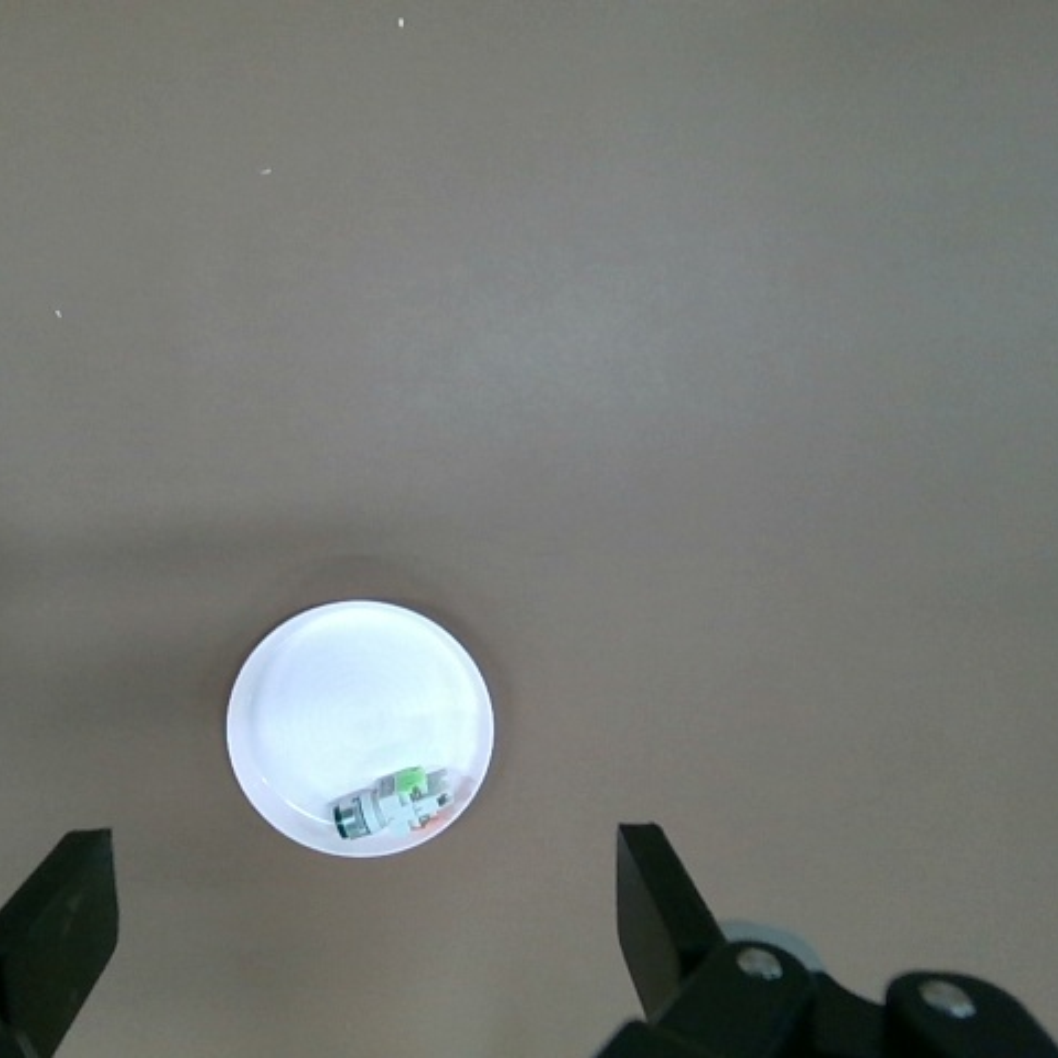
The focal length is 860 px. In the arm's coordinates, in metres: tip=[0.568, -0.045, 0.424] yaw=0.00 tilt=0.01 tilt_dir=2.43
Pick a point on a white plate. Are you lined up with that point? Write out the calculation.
White plate: at (360, 693)
Going straight down, the gripper lands at: (403, 550)
Gap right in the picture ≈ -0.031 m
Gap up in the picture ≈ -0.100 m
Picture right, in the arm's axes = (cos(yaw), sin(yaw)) = (cos(0.00), sin(0.00)) = (1.000, 0.000)
Picture up, in the arm's axes = (-sin(yaw), cos(yaw)) = (0.000, 1.000)
Move = gap right × picture right + gap up × picture up = -0.031 × (1.000, 0.000) + (-0.100) × (0.000, 1.000) = (-0.031, -0.100) m
Target = tip + move = (0.568, -0.045) + (-0.031, -0.100) = (0.537, -0.145) m
Distance to move = √((-0.031)² + (-0.100)²) = 0.105 m
Lined up (within 0.02 m)? 0.105 ≥ 0.02, so no
